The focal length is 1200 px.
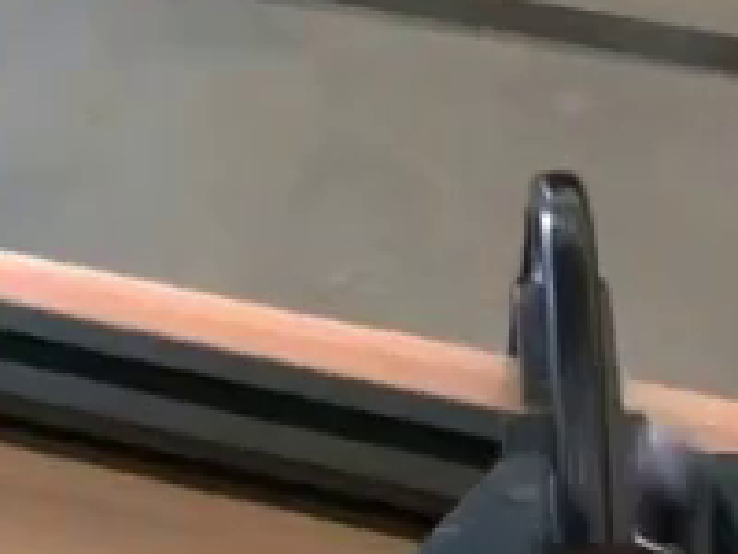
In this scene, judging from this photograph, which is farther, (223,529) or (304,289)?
(304,289)

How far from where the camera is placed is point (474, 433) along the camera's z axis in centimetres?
21.3

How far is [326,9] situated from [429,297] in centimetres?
49.7

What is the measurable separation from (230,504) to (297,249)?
1.16 meters

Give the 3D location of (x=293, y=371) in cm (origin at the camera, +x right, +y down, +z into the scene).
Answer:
(-1.3, 1.7, 22.5)

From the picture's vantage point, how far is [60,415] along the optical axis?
225 millimetres

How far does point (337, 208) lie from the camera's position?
1.42 metres

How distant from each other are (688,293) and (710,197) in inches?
5.82

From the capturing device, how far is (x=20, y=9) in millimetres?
1661

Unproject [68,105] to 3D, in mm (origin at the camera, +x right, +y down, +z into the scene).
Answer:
(-363, -210, 1548)

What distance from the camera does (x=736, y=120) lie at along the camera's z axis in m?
1.47

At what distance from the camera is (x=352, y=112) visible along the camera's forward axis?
1513 mm

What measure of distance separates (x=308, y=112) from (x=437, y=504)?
133.2 centimetres

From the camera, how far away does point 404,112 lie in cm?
150.9

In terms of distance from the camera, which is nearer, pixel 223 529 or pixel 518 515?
pixel 518 515

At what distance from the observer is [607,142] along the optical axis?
1461 mm

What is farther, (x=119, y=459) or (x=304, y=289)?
(x=304, y=289)

